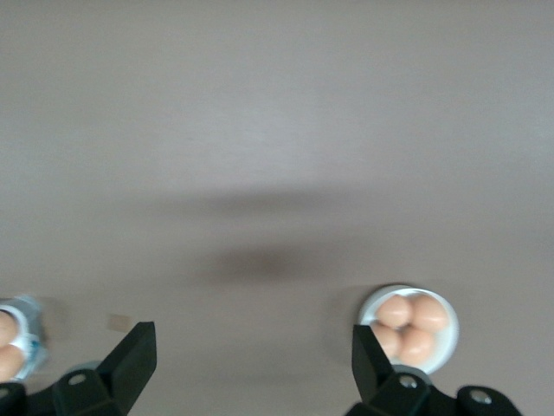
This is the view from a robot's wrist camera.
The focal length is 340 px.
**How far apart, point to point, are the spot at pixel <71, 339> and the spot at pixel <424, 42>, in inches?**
Just about 24 in.

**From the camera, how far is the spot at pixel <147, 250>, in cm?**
I'd estimate 43 cm.

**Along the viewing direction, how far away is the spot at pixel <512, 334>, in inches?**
Around 19 in.

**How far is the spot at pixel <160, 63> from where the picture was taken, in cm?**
Estimated at 40 cm.

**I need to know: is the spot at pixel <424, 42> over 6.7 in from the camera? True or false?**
True

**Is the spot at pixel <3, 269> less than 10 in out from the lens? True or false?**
False

